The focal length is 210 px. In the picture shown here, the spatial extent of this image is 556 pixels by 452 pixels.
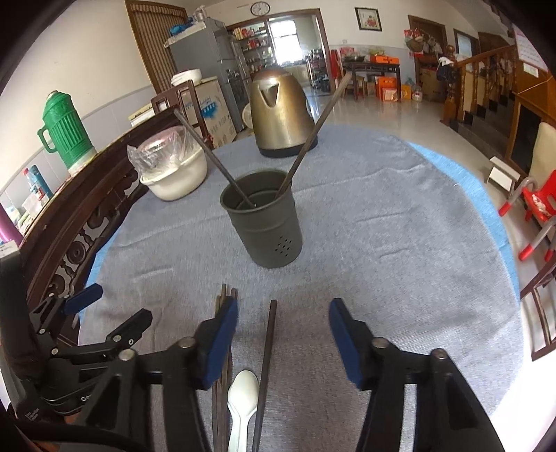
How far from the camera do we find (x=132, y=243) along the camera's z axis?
0.384 meters

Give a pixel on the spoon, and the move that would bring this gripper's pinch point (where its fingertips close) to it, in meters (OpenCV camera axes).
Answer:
[242,393], offset (-0.039, 0.110, 0.043)

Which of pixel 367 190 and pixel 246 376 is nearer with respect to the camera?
pixel 246 376

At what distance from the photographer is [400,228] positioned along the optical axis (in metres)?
0.264

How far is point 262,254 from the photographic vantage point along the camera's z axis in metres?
0.252

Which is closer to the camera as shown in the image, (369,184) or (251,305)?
(251,305)

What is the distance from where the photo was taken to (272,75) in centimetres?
34.9

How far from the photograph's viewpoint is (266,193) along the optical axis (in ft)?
0.838

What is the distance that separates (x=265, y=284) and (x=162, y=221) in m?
0.295

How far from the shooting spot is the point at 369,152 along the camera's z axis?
416 mm

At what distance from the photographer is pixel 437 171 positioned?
1.036 ft

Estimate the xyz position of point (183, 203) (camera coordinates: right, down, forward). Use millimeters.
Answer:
(-215, -91, 435)

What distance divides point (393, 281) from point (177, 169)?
16.88 inches

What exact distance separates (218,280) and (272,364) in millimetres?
134

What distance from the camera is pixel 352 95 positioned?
3.127 metres

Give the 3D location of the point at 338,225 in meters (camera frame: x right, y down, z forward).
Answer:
(0.082, -0.027, 0.294)

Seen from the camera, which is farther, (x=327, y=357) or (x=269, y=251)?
(x=269, y=251)

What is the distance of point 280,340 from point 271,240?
108 mm
